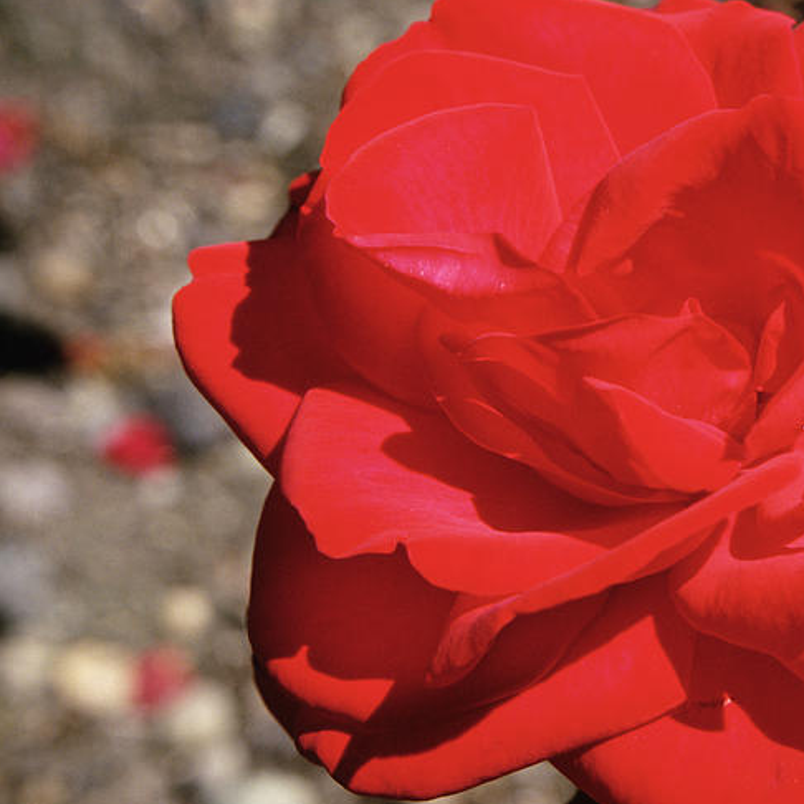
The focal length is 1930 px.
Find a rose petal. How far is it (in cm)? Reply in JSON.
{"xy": [761, 768], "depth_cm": 18.1}
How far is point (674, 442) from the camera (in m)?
0.180
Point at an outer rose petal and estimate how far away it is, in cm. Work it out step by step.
Location: (460, 723)
Edge pixels: (255, 647), (682, 697)
Span in the image = sqrt((682 - 255)^2 + (697 - 647)^2) = 430 px
True span: about 4.1 cm
Depth = focal length * true span / span in the image = 1930 * 4.1 / 430 = 18.4 cm
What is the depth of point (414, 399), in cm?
19.3
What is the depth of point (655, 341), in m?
0.182
